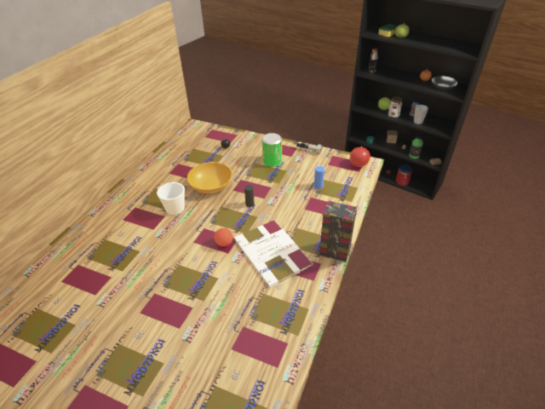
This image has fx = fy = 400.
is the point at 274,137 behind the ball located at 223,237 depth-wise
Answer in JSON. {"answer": true}
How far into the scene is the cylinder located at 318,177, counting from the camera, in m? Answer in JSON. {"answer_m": 1.39}
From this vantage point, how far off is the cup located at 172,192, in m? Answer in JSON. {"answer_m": 1.36}
